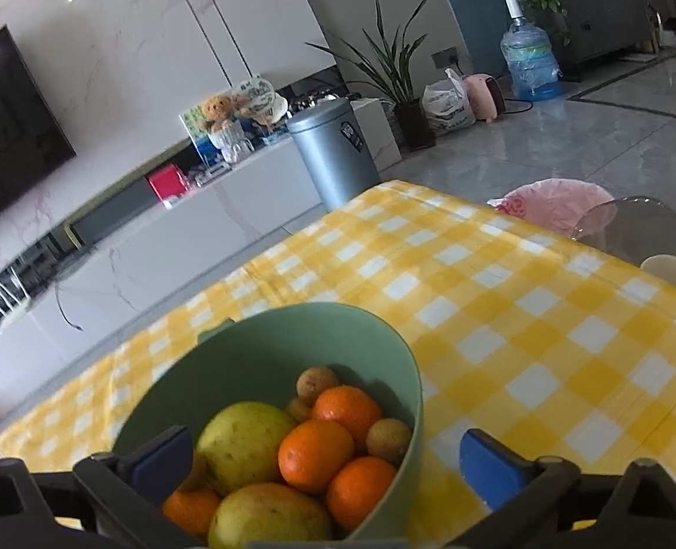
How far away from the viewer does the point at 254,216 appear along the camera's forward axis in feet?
5.572

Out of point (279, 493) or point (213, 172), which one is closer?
point (279, 493)

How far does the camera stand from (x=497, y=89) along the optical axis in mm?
1871

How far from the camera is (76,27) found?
1351mm

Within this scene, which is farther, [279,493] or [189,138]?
[189,138]

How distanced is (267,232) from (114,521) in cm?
171.0

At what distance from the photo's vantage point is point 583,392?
0.229 meters

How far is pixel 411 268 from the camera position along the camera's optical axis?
405 mm

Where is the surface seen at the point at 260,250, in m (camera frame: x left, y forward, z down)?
(0.294, 1.655, -0.094)

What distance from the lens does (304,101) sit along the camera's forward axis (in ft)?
5.958

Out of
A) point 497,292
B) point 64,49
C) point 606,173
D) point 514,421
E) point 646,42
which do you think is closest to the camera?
point 514,421

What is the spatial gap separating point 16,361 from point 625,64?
12.301 ft

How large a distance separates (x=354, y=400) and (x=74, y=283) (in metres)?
1.598

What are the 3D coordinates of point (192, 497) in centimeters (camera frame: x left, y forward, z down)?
(8.4, 21.7, 12.6)

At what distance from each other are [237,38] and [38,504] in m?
1.963

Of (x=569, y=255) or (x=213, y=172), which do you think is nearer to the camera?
(x=569, y=255)

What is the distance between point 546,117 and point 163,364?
6.391 ft

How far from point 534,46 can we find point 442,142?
2.479 ft

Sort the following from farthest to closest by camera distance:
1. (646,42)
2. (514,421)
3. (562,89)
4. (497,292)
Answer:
(646,42), (562,89), (497,292), (514,421)

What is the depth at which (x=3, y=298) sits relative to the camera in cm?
151.5

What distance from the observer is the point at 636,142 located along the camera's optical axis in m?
1.294

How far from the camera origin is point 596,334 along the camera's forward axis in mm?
259

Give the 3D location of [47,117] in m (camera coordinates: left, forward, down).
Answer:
(1.121, 1.366, -0.657)
